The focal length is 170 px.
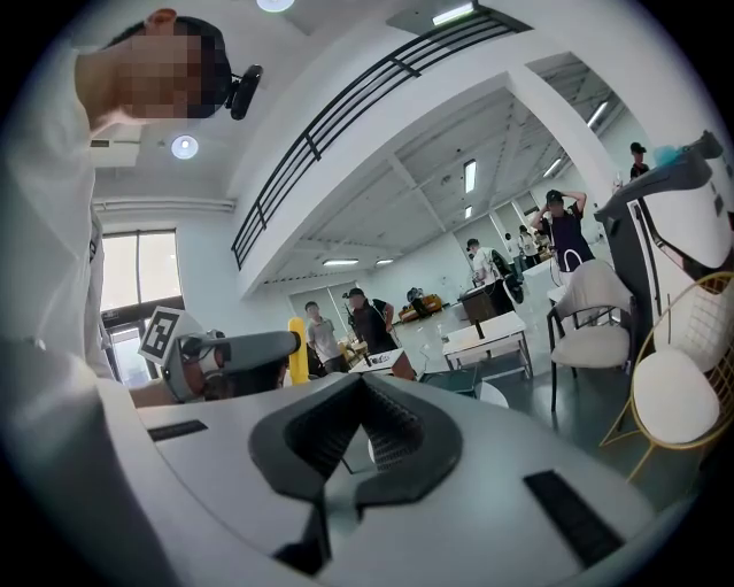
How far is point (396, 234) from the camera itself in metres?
4.544

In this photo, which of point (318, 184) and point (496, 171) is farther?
point (496, 171)

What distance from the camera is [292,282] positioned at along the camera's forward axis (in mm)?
4592

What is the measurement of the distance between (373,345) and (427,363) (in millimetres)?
1293

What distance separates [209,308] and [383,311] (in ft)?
11.044

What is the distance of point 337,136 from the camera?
5.336ft

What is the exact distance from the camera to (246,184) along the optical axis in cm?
299.4

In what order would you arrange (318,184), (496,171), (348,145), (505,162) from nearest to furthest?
(348,145)
(318,184)
(505,162)
(496,171)

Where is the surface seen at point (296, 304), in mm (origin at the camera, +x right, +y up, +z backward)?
(-1897, -318, -4492)

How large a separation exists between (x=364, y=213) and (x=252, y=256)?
2176mm

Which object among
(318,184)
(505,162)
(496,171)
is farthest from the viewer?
(496,171)

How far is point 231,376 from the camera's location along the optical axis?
0.138 metres

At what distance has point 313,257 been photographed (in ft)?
12.487

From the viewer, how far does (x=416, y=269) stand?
5.957 m

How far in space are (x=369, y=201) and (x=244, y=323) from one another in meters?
3.468

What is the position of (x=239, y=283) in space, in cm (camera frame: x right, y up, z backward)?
(-274.1, 20.7, -322.2)

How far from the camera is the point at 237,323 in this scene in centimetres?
310.1

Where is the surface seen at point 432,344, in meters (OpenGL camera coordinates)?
(1.450, -1.126, -3.644)

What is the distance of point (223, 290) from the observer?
3062 millimetres

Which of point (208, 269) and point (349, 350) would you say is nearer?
point (208, 269)

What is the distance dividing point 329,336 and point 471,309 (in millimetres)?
2724

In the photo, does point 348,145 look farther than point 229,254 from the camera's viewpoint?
No

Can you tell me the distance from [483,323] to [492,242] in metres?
4.631
